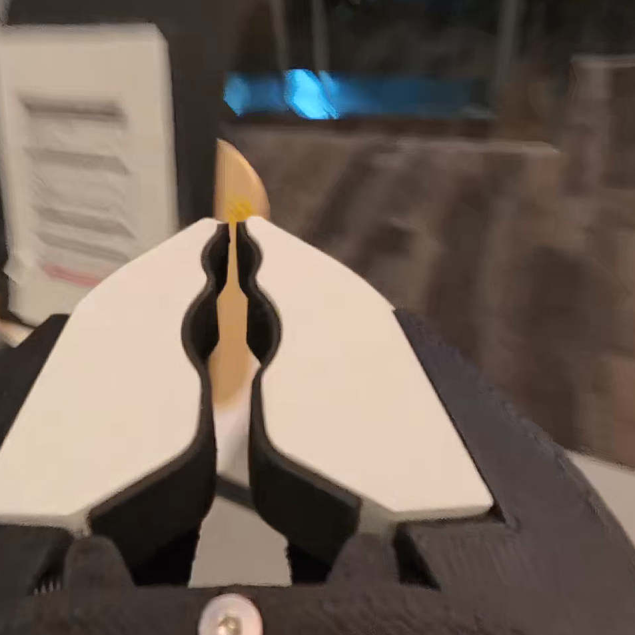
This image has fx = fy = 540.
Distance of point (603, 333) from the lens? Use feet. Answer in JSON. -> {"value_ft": 5.6}
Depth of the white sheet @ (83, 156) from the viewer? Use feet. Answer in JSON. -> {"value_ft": 1.4}
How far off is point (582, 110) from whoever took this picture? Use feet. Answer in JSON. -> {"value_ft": 9.4}
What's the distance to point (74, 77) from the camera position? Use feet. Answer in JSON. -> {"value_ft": 1.3}
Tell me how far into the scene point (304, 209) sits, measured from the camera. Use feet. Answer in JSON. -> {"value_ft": 7.6}
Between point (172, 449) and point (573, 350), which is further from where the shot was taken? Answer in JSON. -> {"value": "point (573, 350)"}
